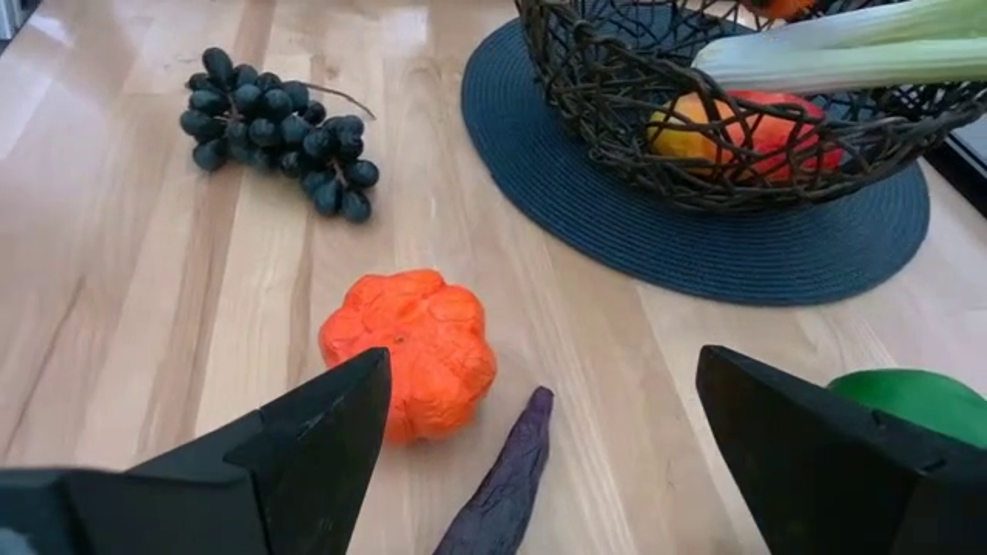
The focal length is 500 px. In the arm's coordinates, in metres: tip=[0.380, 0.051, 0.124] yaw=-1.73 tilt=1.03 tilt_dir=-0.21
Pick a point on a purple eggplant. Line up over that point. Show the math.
Purple eggplant: pixel (501, 486)
Where the gripper would land: (497, 501)
Error right in the image ≈ 0.002 m
Error up in the image ≈ 0.006 m
Image right, in the arm's axes = (cos(yaw), sin(yaw)) = (cos(-1.73), sin(-1.73)) = (-0.159, -0.987)
Image up, in the arm's axes = (-sin(yaw), cos(yaw)) = (0.987, -0.159)
Move = error right · image right + error up · image up = 0.002 · (-0.159, -0.987) + 0.006 · (0.987, -0.159) = (0.006, -0.003) m
Target = tip + move = (0.380, 0.051) + (0.006, -0.003) = (0.386, 0.048) m
Length of the move = √(0.006² + (-0.003)²) = 0.007 m
Lined up before moving (within 0.02 m)? 0.007 < 0.02, so yes
